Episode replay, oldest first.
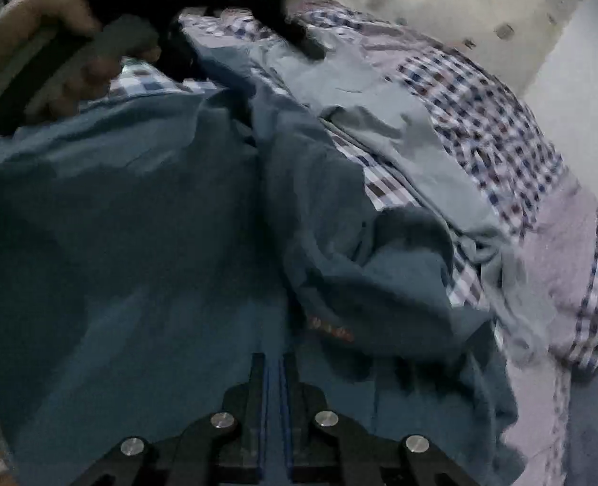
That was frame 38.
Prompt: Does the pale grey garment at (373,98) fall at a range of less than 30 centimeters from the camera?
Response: No.

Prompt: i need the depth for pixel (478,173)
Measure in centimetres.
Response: 60.6

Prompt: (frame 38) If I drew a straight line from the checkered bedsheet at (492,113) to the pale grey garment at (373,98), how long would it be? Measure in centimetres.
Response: 42.7

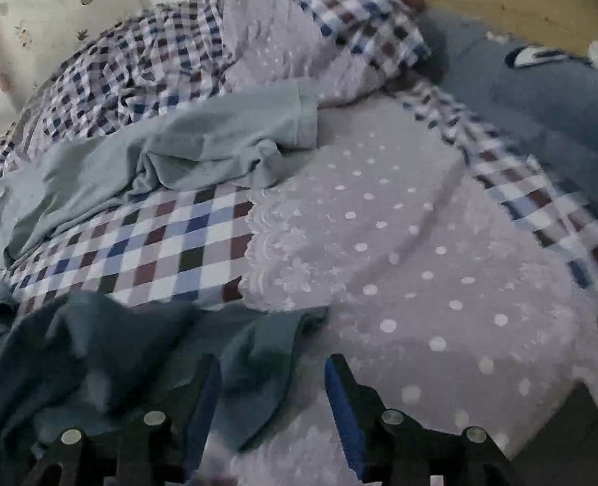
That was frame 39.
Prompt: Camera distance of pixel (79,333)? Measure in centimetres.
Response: 12.6

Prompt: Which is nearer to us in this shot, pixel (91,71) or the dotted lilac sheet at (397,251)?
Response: dotted lilac sheet at (397,251)

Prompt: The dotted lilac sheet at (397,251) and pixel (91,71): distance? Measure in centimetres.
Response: 86.1

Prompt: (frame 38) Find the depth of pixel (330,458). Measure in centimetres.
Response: 5.7

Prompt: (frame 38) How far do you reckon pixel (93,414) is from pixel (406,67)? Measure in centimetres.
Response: 93.4

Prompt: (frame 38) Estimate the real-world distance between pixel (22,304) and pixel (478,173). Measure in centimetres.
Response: 80.2

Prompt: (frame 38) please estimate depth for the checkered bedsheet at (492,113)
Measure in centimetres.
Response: 66.6

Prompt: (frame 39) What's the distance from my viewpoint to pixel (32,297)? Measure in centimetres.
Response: 25.6

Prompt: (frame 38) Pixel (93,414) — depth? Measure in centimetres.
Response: 9.8

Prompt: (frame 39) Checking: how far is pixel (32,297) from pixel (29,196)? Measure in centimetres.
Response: 39.4

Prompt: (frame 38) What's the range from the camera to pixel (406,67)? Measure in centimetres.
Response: 69.2

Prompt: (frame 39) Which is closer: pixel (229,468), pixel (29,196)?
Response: pixel (229,468)

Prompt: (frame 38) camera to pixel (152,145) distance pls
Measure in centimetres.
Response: 21.3

